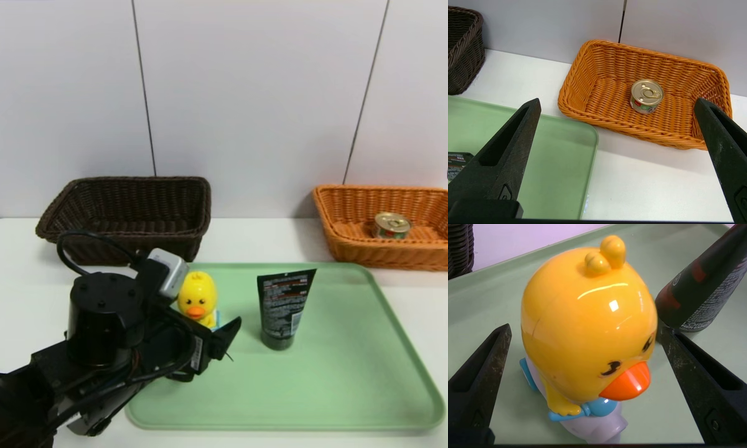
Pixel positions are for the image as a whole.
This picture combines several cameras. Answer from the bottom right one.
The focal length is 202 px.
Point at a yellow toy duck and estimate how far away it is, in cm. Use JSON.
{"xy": [588, 326], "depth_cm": 5.7}
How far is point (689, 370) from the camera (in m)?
0.092
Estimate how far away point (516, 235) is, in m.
0.257
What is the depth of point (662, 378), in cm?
16.9
